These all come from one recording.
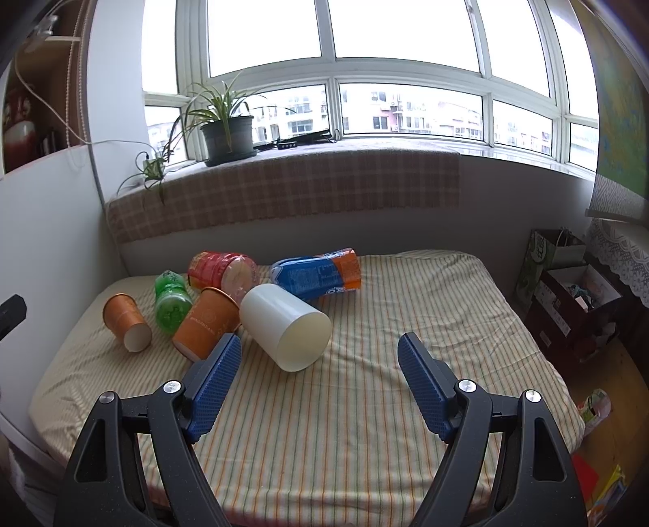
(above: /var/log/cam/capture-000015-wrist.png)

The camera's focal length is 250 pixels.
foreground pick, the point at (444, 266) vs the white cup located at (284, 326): The white cup located at (284, 326)
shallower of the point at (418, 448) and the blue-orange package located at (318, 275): The point at (418, 448)
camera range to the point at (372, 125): 1072 mm
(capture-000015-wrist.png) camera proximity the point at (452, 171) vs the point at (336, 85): The point at (452, 171)
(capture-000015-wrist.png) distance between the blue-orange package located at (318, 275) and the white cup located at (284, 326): 122 mm
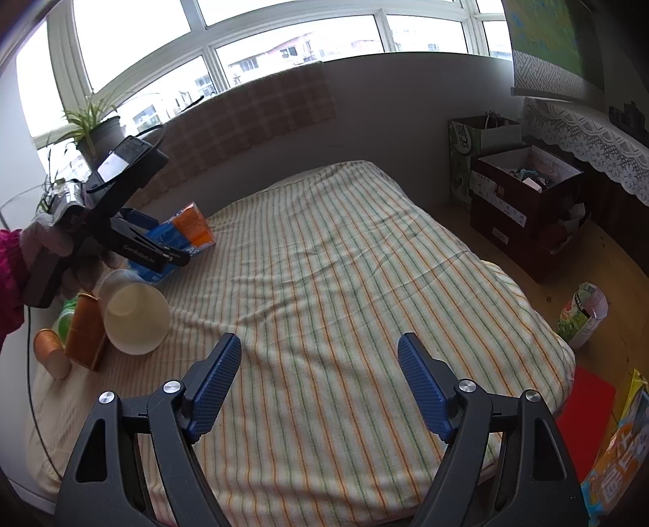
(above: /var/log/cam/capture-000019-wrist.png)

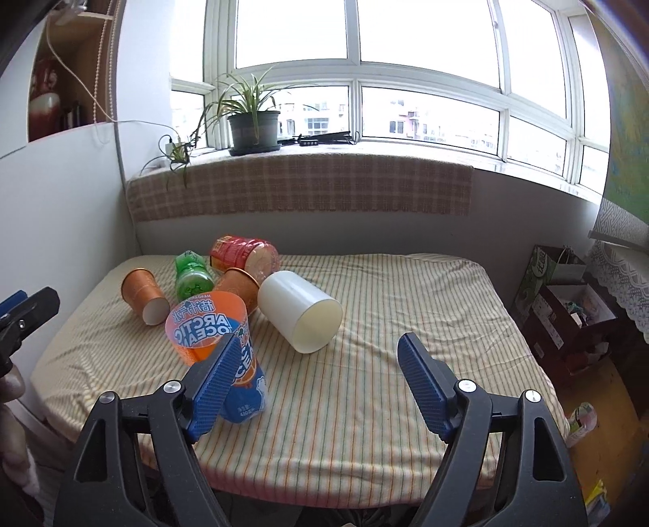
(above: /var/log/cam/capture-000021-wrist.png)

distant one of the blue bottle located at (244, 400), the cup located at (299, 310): The cup
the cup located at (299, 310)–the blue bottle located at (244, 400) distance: 106 mm
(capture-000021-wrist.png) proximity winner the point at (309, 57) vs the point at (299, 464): The point at (299, 464)
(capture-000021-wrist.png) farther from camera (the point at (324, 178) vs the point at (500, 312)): The point at (324, 178)
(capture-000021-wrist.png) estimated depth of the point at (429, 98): 967 mm
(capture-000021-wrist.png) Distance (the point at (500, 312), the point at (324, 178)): 429 mm
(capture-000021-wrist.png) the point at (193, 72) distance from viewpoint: 792 mm
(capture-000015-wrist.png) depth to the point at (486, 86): 848 mm
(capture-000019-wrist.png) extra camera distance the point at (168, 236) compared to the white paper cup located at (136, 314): 77 mm
